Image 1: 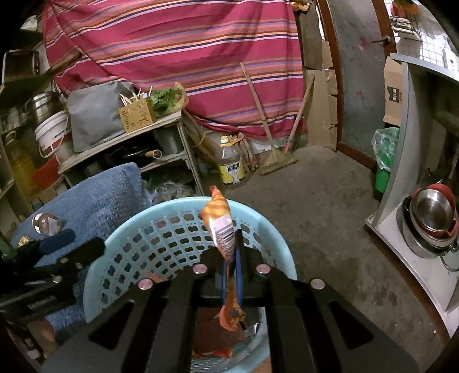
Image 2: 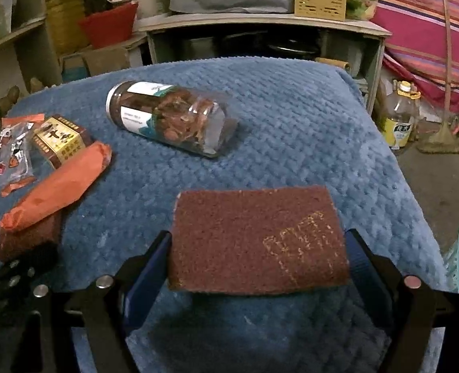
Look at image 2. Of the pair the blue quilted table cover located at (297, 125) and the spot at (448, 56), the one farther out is the spot at (448, 56).
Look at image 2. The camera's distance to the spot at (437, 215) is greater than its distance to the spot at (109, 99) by 43.5 centimeters.
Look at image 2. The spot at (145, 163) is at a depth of 22.3 centimeters.
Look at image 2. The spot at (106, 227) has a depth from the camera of 17.3 centimeters.
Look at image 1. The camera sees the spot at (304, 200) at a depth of 93.1 centimeters.
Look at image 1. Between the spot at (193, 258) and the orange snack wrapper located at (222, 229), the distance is 24.6 centimeters.
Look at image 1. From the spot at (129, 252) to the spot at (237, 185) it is 94.9 centimeters.
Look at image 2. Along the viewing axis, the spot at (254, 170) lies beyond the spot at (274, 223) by 8.3 centimeters.
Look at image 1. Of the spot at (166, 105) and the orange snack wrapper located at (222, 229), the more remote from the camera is the spot at (166, 105).
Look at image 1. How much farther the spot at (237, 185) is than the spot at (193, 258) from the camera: 83.9 centimeters.
